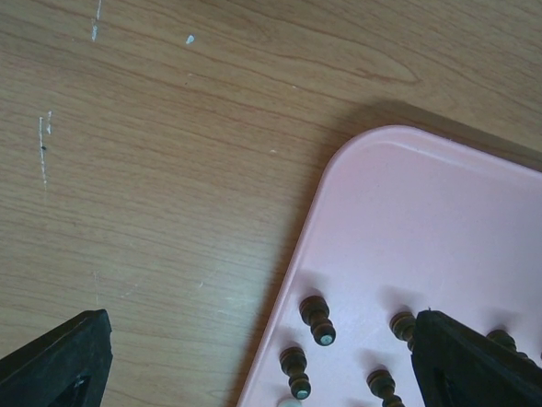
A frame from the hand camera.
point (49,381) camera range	2.7 in.
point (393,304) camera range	8.3 in.
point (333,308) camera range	8.1 in.
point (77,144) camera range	6.4 in.
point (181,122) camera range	6.5 in.
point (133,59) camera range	6.1 in.
